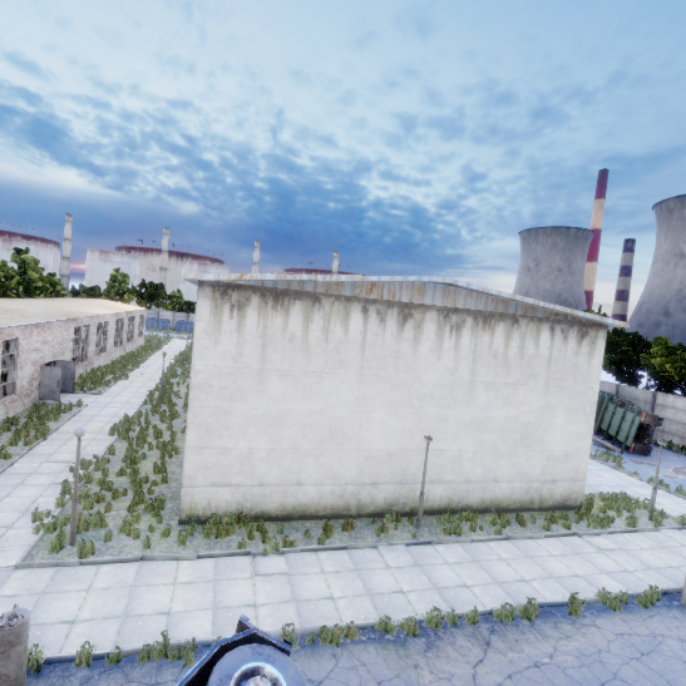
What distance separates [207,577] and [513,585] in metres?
8.76

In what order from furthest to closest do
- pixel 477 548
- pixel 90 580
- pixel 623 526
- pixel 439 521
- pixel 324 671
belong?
pixel 623 526 → pixel 439 521 → pixel 477 548 → pixel 90 580 → pixel 324 671

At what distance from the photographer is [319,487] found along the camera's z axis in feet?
46.9

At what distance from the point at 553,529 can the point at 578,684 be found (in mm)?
7356

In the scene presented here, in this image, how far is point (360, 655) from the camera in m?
9.02

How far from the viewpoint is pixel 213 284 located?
41.1 feet

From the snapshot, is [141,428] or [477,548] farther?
[141,428]

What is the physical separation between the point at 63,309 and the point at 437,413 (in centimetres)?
3205

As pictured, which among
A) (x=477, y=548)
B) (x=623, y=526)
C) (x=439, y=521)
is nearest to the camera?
(x=477, y=548)

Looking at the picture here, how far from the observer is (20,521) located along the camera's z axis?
12.2m

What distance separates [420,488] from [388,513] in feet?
5.23

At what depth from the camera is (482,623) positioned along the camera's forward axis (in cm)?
1044

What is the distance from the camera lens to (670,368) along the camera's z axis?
1245 inches

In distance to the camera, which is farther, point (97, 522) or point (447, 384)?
point (447, 384)

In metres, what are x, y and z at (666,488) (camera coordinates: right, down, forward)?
(16.45, 7.40, 21.36)

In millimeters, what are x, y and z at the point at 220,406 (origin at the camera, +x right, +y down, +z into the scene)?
(-4033, 2083, 13009)

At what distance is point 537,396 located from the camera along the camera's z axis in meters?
16.6

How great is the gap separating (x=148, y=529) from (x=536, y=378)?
15062 millimetres

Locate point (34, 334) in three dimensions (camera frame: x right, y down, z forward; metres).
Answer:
(-18.16, -0.52, 22.87)

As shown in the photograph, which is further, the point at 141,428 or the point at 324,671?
the point at 141,428

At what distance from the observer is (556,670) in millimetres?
9330

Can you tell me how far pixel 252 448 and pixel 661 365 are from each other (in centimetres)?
3406

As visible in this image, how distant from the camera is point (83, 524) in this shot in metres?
12.1
